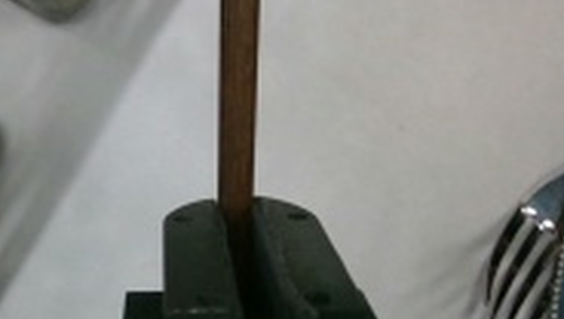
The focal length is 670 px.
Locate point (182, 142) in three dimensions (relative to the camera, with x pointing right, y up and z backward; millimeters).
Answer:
(-31, 5, -202)

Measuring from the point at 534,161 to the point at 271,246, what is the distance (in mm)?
149

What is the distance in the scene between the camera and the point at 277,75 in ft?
0.685

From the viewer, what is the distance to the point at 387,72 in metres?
0.213

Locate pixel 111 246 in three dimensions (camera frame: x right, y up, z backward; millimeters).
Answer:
(-51, -26, -194)

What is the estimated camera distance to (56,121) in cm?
19.8

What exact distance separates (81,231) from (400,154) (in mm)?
99

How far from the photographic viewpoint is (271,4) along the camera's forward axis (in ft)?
0.697

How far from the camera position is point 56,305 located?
0.188 metres

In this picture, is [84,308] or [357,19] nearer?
[84,308]

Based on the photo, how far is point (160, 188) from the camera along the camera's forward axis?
198 mm

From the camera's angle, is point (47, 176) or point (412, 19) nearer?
point (47, 176)

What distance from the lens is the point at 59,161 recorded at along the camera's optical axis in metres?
0.196

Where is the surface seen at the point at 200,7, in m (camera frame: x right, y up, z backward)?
(-0.026, 0.047, -0.210)

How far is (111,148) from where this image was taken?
0.652 feet

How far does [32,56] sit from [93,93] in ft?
0.074

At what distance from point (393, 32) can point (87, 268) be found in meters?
0.118

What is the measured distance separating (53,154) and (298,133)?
7.5cm

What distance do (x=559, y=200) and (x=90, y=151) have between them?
14.0 cm

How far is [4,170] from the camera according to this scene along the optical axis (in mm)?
193
